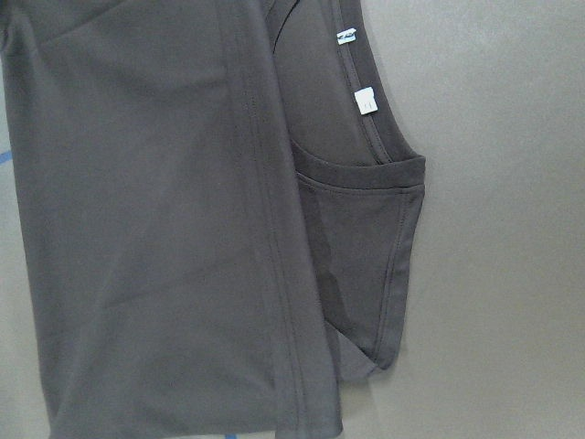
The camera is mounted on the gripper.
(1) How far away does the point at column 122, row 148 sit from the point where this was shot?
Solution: Approximately 375 millimeters.
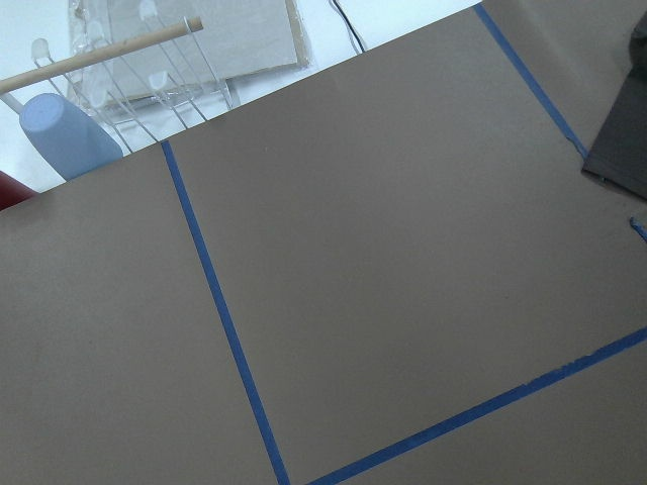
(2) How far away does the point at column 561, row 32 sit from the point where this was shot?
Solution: Approximately 532 millimeters.
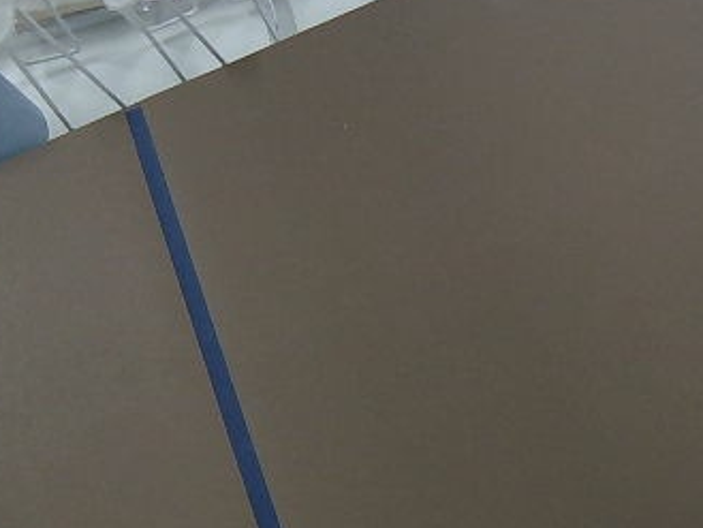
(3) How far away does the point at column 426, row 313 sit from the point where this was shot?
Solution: Approximately 501 millimeters.
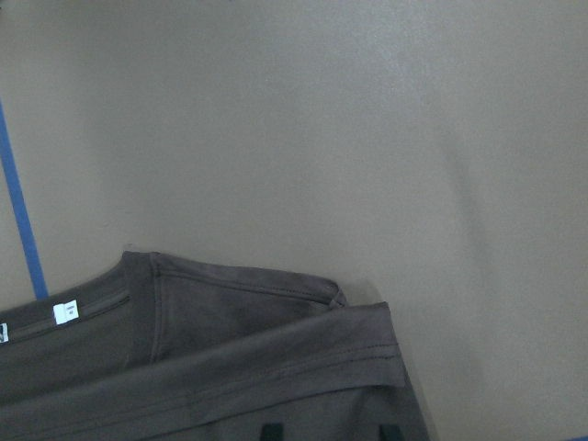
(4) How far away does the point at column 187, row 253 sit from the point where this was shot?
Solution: Approximately 281 millimeters.
